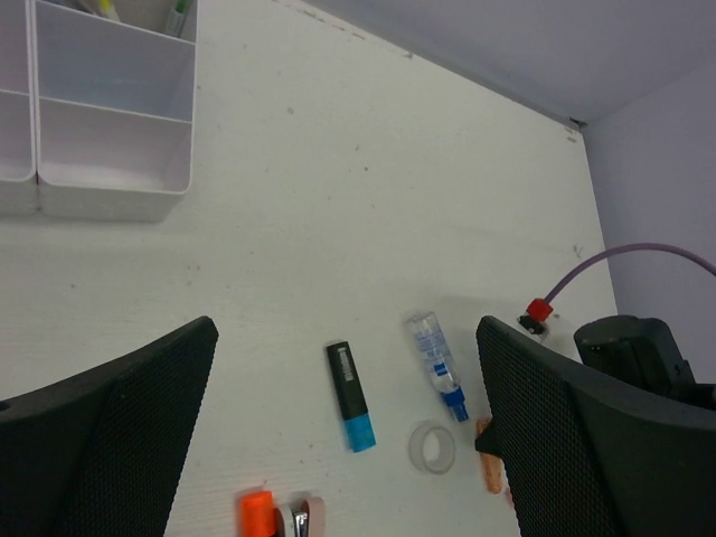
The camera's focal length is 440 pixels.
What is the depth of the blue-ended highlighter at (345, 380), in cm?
42.0
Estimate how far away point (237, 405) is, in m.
0.377
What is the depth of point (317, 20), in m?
0.539
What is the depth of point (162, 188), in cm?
37.8
